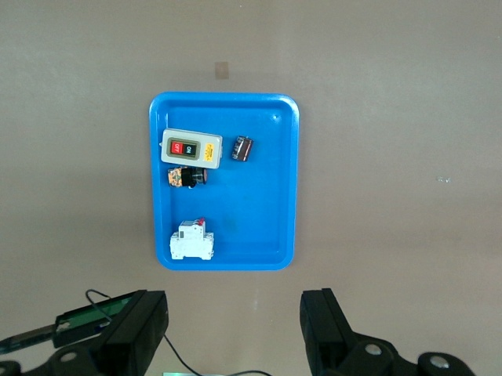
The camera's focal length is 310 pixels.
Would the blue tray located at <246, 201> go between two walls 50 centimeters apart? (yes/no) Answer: yes
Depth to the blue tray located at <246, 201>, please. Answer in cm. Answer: 59.4 centimeters
